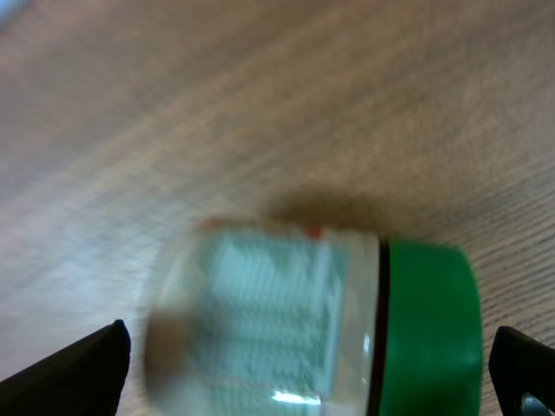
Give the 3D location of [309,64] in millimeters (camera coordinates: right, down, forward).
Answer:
(14, -61, 158)

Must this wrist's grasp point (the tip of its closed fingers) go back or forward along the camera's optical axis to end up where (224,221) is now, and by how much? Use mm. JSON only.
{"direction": "forward", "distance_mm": 72}

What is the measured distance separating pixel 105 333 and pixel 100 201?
106 millimetres

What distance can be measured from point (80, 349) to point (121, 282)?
0.101 meters

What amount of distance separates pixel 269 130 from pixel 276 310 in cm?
9.0

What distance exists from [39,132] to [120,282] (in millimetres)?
82

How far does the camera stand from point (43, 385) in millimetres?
69

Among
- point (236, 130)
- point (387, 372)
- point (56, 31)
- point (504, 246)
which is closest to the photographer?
point (387, 372)

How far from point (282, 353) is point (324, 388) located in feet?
0.043

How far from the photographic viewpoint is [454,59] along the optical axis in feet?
0.472

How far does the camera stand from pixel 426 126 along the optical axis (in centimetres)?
14.6

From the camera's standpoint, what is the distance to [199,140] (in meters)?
0.169

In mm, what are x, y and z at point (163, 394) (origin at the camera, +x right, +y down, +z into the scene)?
(-29, 48, 99)

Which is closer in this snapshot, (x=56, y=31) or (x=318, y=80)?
(x=318, y=80)

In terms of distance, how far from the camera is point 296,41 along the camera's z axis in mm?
159

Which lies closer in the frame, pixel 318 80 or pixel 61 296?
pixel 318 80

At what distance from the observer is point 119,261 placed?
0.178m

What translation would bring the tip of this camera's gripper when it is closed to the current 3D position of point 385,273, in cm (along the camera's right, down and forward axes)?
(2.1, -1.7, 0.3)

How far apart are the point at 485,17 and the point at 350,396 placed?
0.147 meters

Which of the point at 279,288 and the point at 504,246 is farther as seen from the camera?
the point at 504,246

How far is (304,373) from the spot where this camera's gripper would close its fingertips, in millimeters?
7

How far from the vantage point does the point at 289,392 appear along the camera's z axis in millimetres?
91

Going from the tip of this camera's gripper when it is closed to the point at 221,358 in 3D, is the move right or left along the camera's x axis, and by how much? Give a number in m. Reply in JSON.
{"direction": "left", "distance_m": 0.022}

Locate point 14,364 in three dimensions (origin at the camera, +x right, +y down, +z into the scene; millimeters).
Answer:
(-126, 75, 191)

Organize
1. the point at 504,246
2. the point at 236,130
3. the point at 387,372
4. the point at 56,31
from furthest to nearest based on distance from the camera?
the point at 56,31, the point at 236,130, the point at 504,246, the point at 387,372

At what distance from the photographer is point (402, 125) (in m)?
0.149

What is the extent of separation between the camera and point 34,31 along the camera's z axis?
0.189 m
